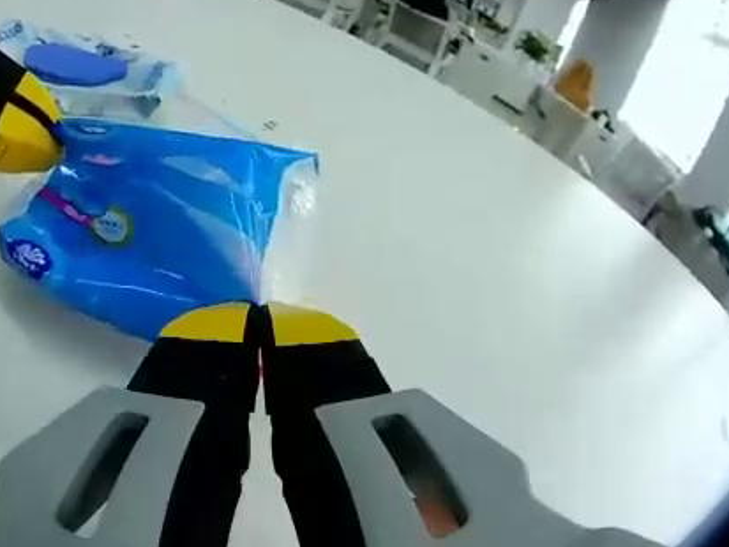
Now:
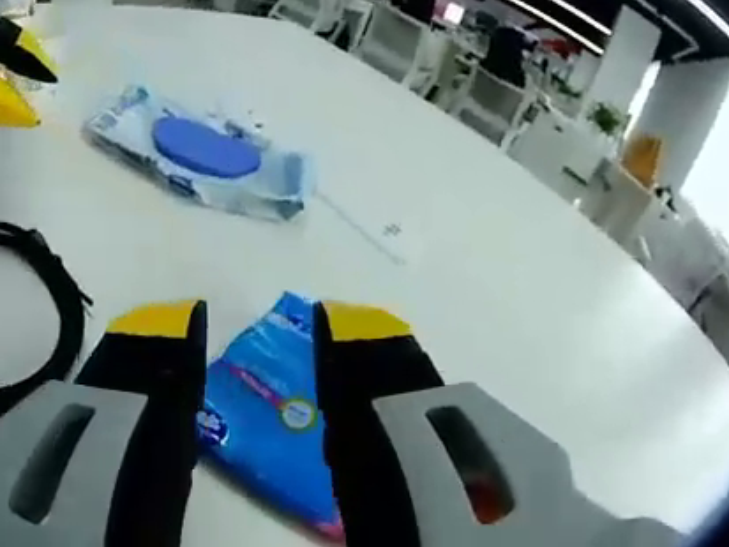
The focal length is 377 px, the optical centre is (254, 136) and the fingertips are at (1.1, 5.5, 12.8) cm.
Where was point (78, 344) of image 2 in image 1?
out of view
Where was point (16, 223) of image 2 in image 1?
out of view
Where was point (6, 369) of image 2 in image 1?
out of view
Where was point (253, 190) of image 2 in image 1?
[112, 91]
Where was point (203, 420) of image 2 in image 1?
[28, 255]
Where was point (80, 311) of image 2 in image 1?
out of view
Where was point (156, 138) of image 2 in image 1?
[27, 62]
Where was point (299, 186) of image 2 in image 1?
[156, 82]
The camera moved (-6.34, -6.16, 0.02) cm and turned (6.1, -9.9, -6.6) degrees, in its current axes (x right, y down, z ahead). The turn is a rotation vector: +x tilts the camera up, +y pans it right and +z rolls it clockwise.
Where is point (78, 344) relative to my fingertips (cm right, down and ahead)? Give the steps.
In image 1: out of view, so can't triangulate
Depth by eye ≈ 16.1 cm
Right of the camera ≈ -9.4 cm
Down from the camera ≈ 11.1 cm
Offset = (right, down, depth) - fingertips = (-9.4, 11.1, 16.1) - (1.1, 5.5, 12.8) = (-10.5, 5.6, 3.3) cm
If I closed now, would that point be between the fingertips? no
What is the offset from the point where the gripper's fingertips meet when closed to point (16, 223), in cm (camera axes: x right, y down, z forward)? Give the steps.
In image 1: out of view, so can't triangulate
Depth by eye ≈ 22.6 cm
Right of the camera ≈ -17.1 cm
Down from the camera ≈ 6.2 cm
Offset = (right, down, depth) - fingertips = (-17.1, 6.2, 22.6) - (1.1, 5.5, 12.8) = (-18.2, 0.7, 9.8) cm
If I closed now, would that point be between the fingertips? no
